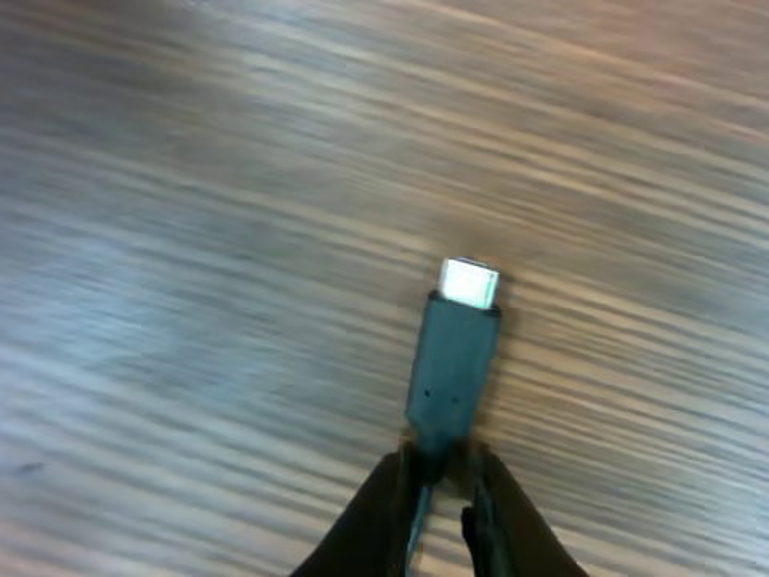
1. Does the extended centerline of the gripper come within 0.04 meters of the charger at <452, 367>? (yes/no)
Yes.
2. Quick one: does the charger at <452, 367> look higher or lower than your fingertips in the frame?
Higher.
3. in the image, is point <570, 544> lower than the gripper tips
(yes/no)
Yes.
